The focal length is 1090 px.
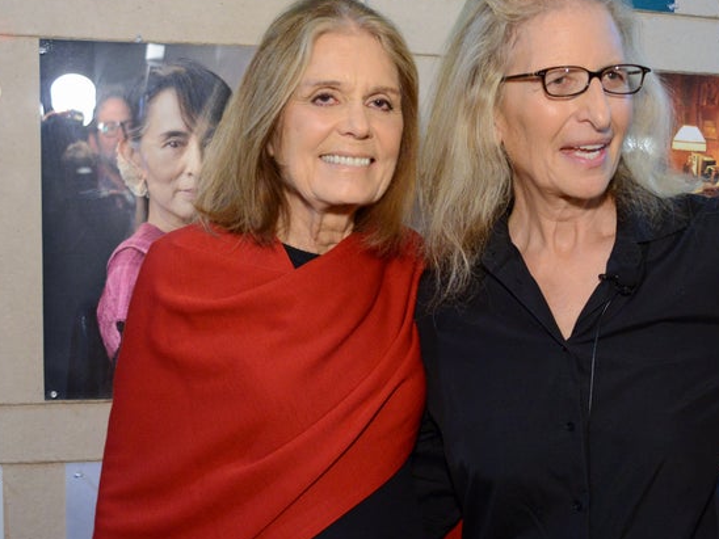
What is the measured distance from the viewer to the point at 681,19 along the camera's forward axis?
2.14 metres

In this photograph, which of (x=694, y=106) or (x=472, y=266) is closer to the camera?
(x=472, y=266)

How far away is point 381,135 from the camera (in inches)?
62.7

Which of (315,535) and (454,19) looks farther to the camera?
(454,19)

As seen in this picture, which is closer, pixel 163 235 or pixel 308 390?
pixel 308 390

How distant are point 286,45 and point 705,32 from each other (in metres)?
0.97

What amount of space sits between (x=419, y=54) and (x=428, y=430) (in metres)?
0.78

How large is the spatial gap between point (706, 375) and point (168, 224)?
0.99 meters

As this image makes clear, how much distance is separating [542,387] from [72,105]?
100 centimetres

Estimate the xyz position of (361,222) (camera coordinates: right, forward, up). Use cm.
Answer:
(0, 172, 7)

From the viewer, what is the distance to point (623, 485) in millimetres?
1386

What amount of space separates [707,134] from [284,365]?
3.57 feet

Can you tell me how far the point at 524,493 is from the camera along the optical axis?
1.42 m

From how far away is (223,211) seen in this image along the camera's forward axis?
1654 millimetres

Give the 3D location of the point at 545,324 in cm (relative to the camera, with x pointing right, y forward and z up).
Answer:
(25, 146, -8)

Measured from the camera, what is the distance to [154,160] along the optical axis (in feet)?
6.45

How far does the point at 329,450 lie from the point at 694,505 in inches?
19.6

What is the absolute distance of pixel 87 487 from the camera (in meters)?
1.98

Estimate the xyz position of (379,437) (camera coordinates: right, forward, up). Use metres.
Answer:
(0.03, 1.54, -0.24)

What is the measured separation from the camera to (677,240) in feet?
4.83

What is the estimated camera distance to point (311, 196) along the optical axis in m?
1.58
